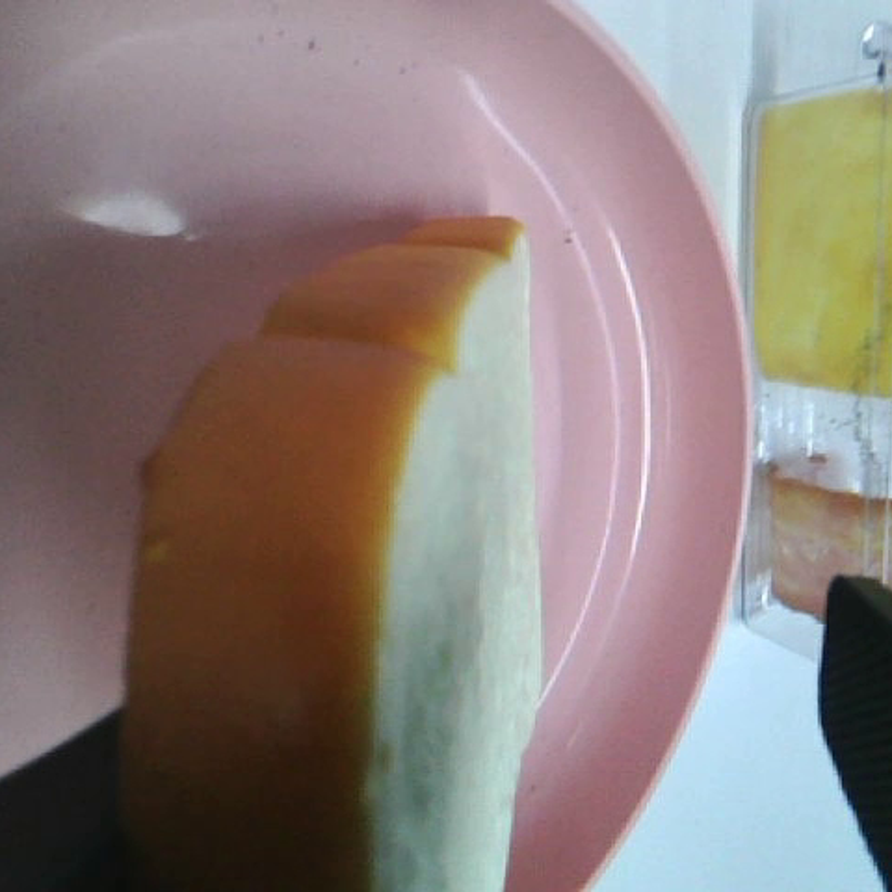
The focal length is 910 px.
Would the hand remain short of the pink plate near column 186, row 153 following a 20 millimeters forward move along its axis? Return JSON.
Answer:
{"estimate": true}
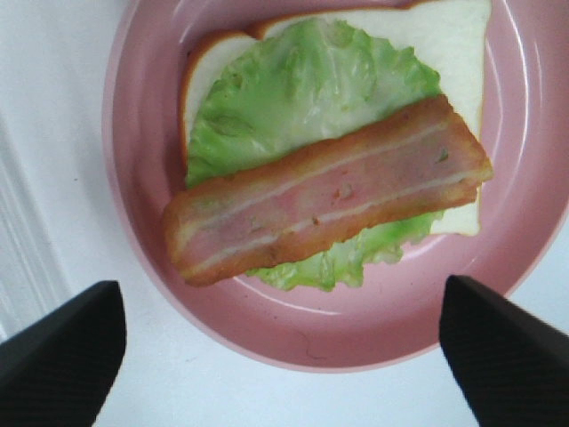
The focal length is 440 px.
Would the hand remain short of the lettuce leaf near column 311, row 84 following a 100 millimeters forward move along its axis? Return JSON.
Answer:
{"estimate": false}
